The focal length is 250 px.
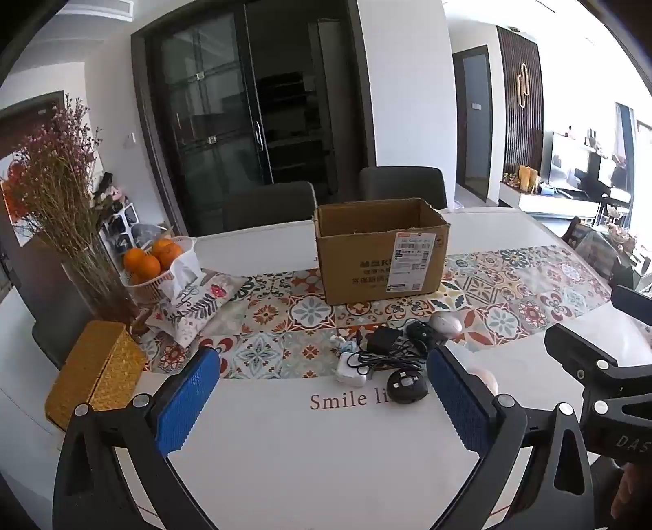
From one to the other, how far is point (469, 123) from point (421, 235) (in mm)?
3877

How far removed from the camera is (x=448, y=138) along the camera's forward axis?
1.361 m

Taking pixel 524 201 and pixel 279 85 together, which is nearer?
pixel 279 85

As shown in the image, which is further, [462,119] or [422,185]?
[462,119]

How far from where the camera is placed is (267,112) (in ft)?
5.758

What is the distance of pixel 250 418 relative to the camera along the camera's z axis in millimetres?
317

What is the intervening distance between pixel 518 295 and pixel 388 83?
4.681 feet

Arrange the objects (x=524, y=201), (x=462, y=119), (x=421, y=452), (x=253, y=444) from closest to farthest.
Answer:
(x=421, y=452) → (x=253, y=444) → (x=524, y=201) → (x=462, y=119)

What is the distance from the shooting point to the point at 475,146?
2924 mm

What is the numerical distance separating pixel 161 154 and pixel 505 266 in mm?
2073

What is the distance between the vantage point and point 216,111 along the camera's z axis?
1314mm

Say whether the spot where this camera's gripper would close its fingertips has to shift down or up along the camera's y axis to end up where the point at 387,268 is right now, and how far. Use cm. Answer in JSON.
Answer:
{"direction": "up", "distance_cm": 5.0}

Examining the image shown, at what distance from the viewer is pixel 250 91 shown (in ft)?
4.080

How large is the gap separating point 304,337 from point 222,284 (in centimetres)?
22.2

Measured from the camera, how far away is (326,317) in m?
0.468

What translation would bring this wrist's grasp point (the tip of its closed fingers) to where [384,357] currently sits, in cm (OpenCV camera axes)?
(8.9, 8.0, 21.0)

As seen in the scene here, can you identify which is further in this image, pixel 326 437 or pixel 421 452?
pixel 326 437

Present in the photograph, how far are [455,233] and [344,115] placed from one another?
130.7 cm

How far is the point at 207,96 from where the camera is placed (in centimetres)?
123.7

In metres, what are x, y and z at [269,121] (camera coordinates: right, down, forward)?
(-0.459, -1.331, 1.814)

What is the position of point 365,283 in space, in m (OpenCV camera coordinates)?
(0.078, 0.012, 0.459)

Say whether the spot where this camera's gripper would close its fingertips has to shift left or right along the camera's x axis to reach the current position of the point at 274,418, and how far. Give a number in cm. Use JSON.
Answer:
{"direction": "left", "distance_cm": 6.9}

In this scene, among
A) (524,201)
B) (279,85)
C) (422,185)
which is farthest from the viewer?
(524,201)

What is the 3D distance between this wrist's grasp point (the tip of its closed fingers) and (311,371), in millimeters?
273

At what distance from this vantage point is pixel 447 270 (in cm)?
53.3

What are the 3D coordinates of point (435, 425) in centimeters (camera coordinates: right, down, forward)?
(15.3, 20.1, 27.4)

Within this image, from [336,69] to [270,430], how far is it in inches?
74.56
